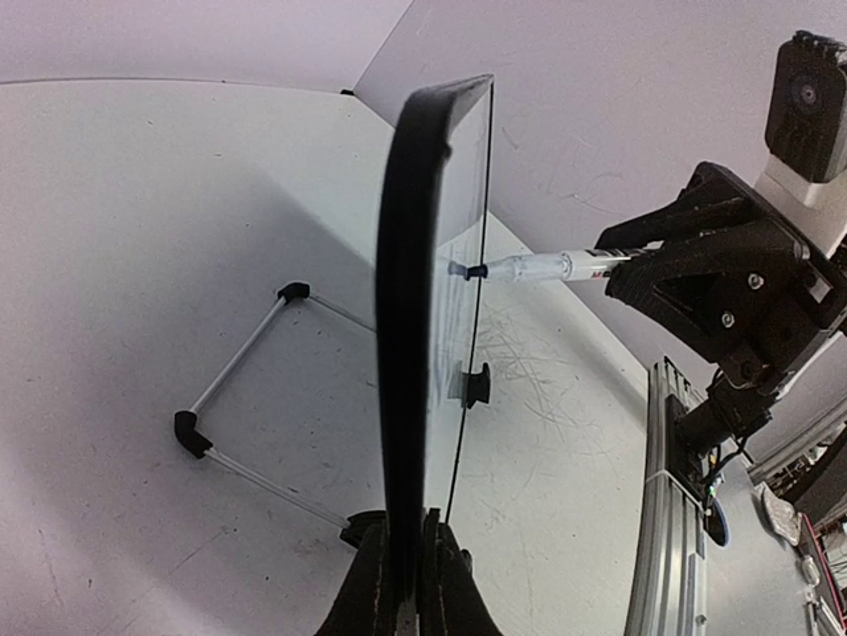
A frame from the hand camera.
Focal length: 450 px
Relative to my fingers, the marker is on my right.
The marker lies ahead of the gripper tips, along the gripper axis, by 73 millimetres.
